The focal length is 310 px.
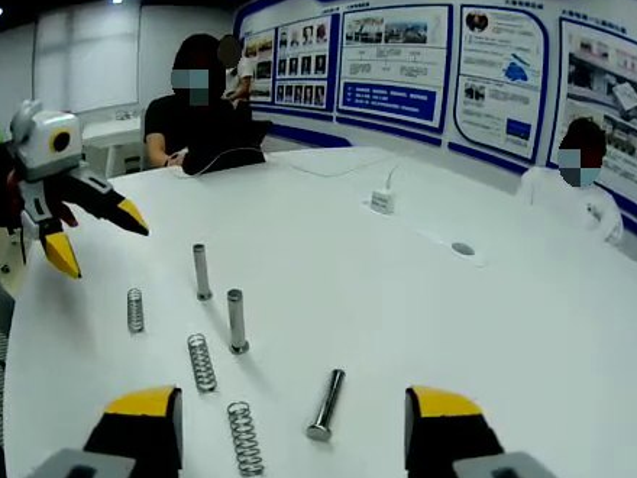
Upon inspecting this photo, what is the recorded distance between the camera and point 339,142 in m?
2.906

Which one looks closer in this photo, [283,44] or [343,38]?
[343,38]

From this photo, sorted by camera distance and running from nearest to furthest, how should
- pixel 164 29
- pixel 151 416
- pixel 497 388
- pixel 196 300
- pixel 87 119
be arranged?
pixel 151 416
pixel 497 388
pixel 196 300
pixel 87 119
pixel 164 29

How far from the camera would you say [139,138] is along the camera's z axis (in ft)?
5.438

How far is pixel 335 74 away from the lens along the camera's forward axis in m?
2.689

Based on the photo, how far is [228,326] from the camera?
25.6 centimetres

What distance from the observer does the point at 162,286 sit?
29.6cm

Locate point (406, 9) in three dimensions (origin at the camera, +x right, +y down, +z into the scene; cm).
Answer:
(74.3, -183.9, 188.0)

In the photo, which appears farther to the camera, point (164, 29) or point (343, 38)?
point (164, 29)

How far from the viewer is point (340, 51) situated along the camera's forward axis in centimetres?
253.7

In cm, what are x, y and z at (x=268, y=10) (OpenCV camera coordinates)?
(-58.4, -301.2, 317.3)

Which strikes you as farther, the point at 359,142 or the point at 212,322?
the point at 359,142

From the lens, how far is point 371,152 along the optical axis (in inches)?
42.96

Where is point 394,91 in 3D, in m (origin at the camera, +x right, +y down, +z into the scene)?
(0.639, -1.201, 2.255)

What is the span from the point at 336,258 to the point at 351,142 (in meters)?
2.601

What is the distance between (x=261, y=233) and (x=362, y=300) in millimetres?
185

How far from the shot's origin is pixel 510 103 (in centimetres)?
156.2

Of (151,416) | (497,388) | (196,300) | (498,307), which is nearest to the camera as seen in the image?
(151,416)

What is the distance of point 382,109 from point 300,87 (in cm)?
117.5

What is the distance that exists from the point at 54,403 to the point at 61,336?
7.9 cm

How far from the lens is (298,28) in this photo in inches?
112.78

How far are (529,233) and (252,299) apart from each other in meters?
0.591

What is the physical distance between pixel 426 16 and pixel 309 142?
1857 millimetres
